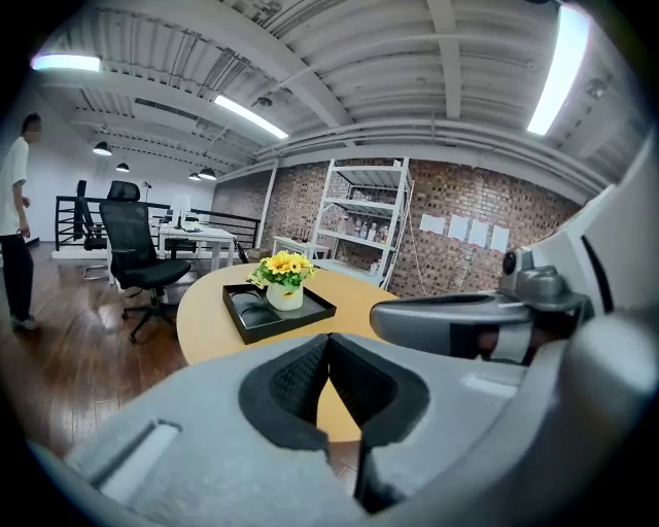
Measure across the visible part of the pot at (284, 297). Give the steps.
Actual size: about 12.0 cm
Edge pixels: (266, 296), (303, 298)
Size in the image = sqrt((303 - 266)^2 + (298 - 296)^2) = 37 px
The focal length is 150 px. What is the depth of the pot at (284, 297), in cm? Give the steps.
Distance = focal length * actual size / size in the image = 150 * 12.0 / 37 = 48.6 cm
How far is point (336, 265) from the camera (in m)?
2.160
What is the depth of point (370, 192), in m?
2.273
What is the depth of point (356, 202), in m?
1.706
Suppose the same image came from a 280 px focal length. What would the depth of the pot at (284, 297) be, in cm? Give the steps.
Distance = focal length * actual size / size in the image = 280 * 12.0 / 37 = 90.8 cm
